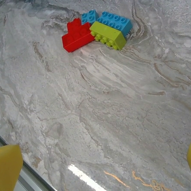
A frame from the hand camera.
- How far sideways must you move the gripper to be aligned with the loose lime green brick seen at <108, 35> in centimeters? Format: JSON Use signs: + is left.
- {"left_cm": -0.9}
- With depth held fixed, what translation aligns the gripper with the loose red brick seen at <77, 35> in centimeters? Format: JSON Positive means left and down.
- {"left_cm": 5.0, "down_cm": -2.2}
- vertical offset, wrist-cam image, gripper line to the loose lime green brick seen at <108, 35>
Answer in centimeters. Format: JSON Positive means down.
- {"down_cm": -3.0}
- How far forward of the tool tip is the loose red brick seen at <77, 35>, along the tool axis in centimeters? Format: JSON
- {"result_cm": 27.3}
